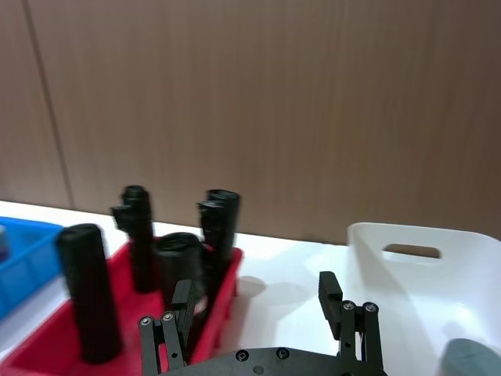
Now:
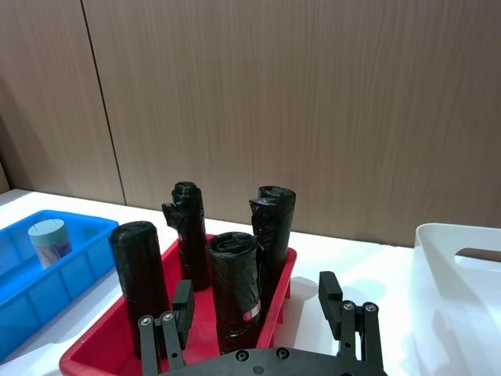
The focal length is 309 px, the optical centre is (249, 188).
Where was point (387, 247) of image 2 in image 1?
[329, 246]
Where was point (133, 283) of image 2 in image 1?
[80, 285]
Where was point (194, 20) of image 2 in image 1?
[145, 27]
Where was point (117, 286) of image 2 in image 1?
[60, 292]
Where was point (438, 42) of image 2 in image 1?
[367, 63]
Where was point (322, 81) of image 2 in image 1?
[268, 92]
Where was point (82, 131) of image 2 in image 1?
[25, 132]
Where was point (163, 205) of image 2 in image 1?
[112, 208]
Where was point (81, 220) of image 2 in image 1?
[23, 225]
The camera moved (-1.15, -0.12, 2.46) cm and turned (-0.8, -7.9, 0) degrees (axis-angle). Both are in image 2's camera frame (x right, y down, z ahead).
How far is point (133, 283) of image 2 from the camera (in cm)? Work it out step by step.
Same point in image 1: (80, 285)
Lens distortion: small
Corrected for the turn = (80, 285) rotated by (0.8, 7.9, 0) degrees = (132, 274)
Shift in y = 274 − 283 = -9 px, too small to triangulate
Estimated depth ≈ 30.1 cm
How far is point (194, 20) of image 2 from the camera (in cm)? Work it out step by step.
Same point in image 1: (145, 27)
Lens distortion: small
Corrected for the turn = (145, 27) rotated by (0.8, 7.9, 0) degrees = (190, 27)
Shift in y = 27 − 20 = 7 px, too small to triangulate
Estimated depth ≈ 50.5 cm
